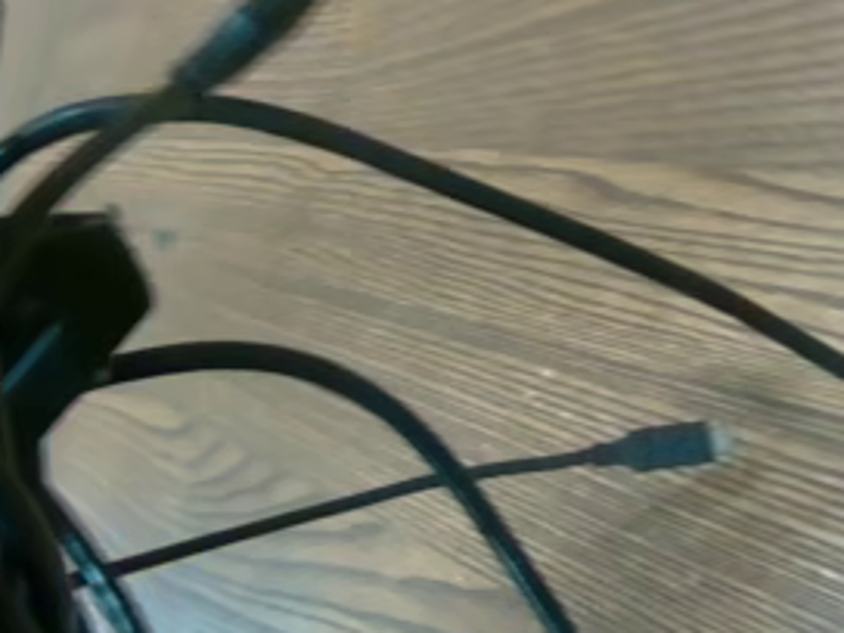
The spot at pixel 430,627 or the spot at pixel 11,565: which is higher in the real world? spot at pixel 11,565
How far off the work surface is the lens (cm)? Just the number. 28.0
